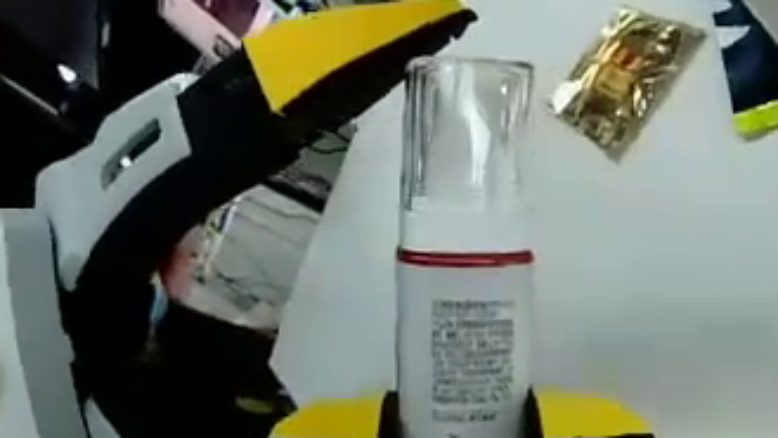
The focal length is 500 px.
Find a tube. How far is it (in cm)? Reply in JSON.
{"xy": [464, 240], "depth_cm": 9.8}
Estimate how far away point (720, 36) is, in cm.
16.3
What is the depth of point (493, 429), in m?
0.10
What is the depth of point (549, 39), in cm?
28.0
